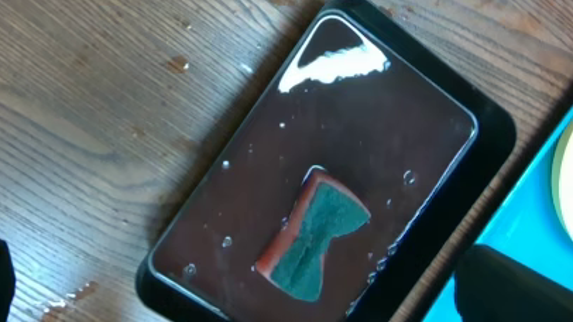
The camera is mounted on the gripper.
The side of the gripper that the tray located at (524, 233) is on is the right.
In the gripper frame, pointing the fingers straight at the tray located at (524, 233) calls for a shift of 25 cm right and 21 cm down.
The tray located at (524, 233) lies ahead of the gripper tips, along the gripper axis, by 24 cm.
